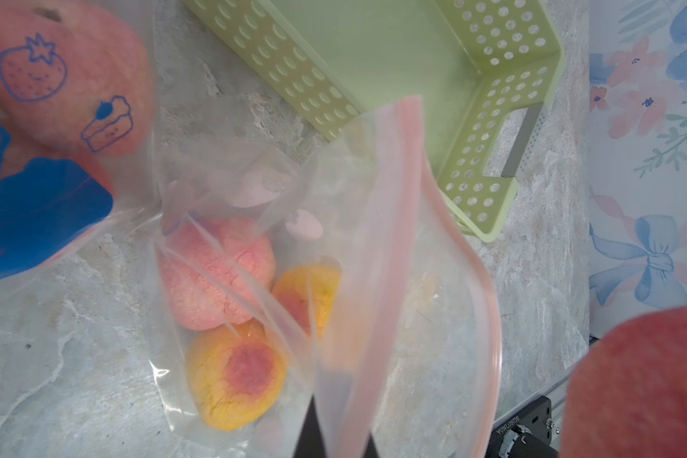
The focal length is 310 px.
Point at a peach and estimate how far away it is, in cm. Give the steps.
Location: (236, 367)
Opposite edges: (216, 328), (255, 419)
Span in the image = sqrt((255 - 216)**2 + (419 - 328)**2) = 99 px
True span ~ 5.6 cm
Distance from the camera = focal length * true span / span in the image = 310 * 5.6 / 99 = 17.5 cm
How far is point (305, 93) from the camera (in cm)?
21.8
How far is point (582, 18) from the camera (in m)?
0.487
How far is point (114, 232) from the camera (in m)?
0.196
